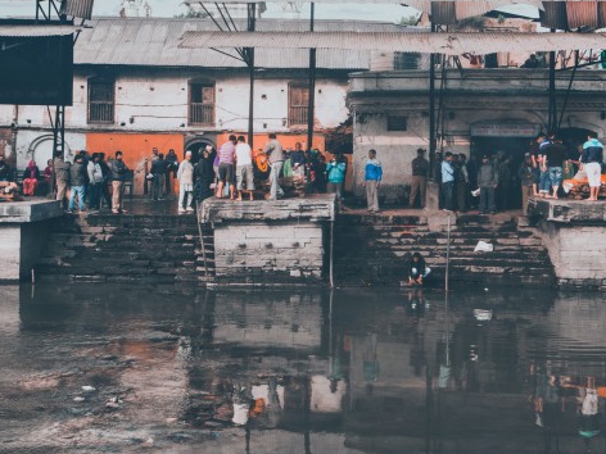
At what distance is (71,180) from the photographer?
2433 centimetres

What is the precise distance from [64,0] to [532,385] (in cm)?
1539

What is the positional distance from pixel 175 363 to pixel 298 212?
22.8ft

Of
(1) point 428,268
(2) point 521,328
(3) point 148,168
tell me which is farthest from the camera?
(3) point 148,168

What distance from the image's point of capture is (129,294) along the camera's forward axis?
20982 mm

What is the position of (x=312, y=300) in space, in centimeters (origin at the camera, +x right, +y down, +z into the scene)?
(19, 142, 2043)

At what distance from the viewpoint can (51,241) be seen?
23151mm

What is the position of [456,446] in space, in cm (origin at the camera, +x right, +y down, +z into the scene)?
(170, 244, 1180)

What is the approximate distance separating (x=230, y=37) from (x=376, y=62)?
25.7 feet

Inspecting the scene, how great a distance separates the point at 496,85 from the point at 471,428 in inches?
646

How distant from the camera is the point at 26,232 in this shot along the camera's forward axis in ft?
73.2

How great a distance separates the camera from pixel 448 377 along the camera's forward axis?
578 inches

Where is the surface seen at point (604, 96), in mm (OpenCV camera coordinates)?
(7784, -3367, 27118)

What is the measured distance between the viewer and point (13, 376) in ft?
47.7

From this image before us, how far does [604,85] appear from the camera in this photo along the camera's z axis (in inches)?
1079

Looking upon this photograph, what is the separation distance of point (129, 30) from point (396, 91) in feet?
47.5

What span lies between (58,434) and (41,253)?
11.5m

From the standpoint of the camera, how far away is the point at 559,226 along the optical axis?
21.5 m

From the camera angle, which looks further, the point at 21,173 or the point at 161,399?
the point at 21,173

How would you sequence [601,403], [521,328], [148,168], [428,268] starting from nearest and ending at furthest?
1. [601,403]
2. [521,328]
3. [428,268]
4. [148,168]

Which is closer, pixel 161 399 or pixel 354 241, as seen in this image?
pixel 161 399

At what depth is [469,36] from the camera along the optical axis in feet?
77.8

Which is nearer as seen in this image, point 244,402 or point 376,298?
point 244,402
